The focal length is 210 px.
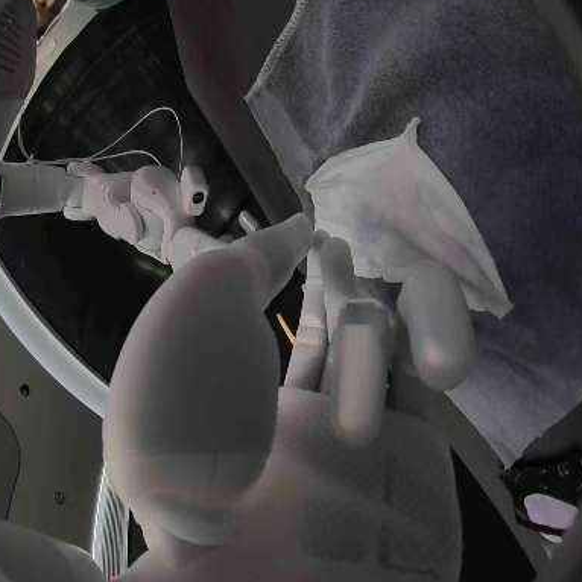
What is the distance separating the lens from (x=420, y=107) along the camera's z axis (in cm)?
6.4

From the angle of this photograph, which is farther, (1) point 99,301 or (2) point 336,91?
(1) point 99,301

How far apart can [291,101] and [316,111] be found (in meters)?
0.031

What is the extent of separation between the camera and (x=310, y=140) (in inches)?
6.13

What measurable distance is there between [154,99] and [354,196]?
1204 millimetres

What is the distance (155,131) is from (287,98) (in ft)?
3.623

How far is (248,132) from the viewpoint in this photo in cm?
28.5

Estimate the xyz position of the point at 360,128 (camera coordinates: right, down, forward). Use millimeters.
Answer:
(42, -76, 103)

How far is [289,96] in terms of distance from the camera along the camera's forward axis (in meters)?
0.136

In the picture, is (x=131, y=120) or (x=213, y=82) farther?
(x=131, y=120)

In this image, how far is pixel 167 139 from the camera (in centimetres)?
82.9

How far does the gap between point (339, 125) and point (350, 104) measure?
0.019 meters

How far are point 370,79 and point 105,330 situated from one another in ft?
5.296

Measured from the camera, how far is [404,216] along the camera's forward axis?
115 millimetres

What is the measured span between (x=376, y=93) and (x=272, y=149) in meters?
0.194

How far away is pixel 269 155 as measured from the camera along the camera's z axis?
27.4 cm

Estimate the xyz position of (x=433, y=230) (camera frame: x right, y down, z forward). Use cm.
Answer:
(8.0, -2.7, 9.8)

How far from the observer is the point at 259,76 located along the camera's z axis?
147 mm

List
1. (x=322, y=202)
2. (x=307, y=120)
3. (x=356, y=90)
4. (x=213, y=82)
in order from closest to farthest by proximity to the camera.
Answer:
(x=356, y=90) → (x=307, y=120) → (x=322, y=202) → (x=213, y=82)

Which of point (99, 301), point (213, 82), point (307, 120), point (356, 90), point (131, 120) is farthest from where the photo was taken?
point (99, 301)

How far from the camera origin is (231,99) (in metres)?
0.246

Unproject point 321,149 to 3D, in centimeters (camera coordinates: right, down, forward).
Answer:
(2.6, -9.1, 15.2)

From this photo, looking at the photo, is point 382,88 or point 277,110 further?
point 277,110
